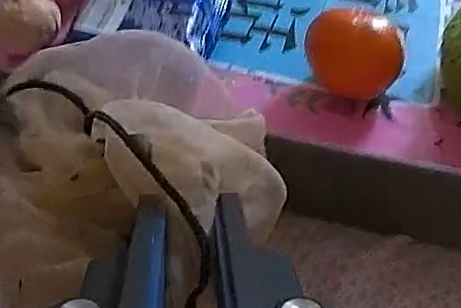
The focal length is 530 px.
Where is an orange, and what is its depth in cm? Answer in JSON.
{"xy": [356, 50], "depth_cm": 18.1}
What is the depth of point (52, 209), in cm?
13.1
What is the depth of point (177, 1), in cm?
21.1
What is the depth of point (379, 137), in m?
0.180
